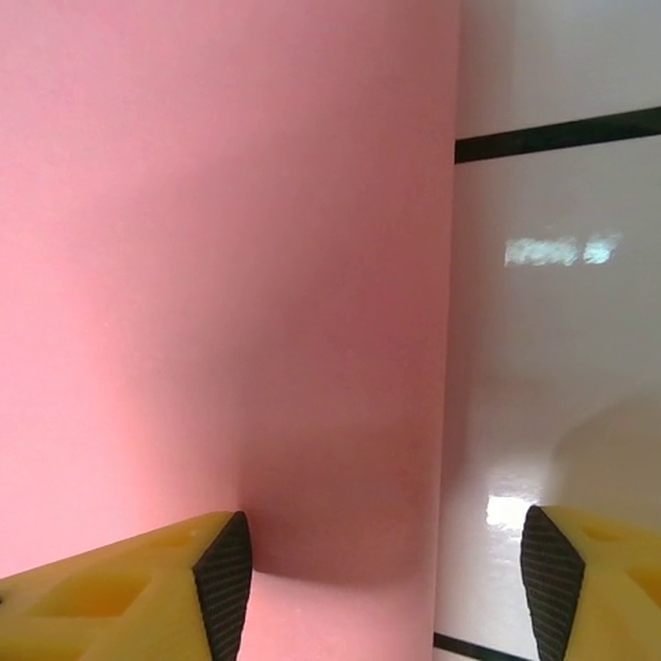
Q1. Give me the in-plane correction for aiming the gripper at the sheet at pixel (182, 276). Measure in cm. Return JSON. Count left and up as positive.
A1. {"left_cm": 4.1, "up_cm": 3.4}

Q2. Report the depth value at the sheet at pixel (182, 276). Measure in cm. Return JSON.
A2. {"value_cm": 10.9}

